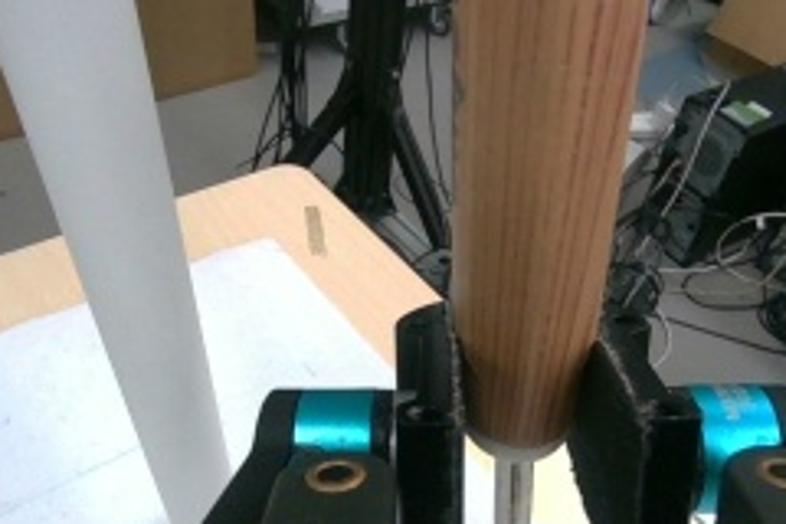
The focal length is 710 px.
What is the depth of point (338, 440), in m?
0.081
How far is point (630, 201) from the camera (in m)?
1.648
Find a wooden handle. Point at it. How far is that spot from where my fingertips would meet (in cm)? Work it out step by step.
Where the fingertips would meet: pixel (497, 378), depth ≈ 11.2 cm
Wooden handle: pixel (551, 1), depth ≈ 7.0 cm
Ahead = object depth − fingertip depth = 7.0 − 11.2 = -4.2 cm
Right of the fingertips ≈ 0.2 cm
Down from the fingertips ≈ -3.9 cm
Distance = √(ahead² + right² + down²) = √((-4.2)² + 0.2² + (-3.9)²) = 5.7 cm
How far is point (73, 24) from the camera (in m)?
0.089
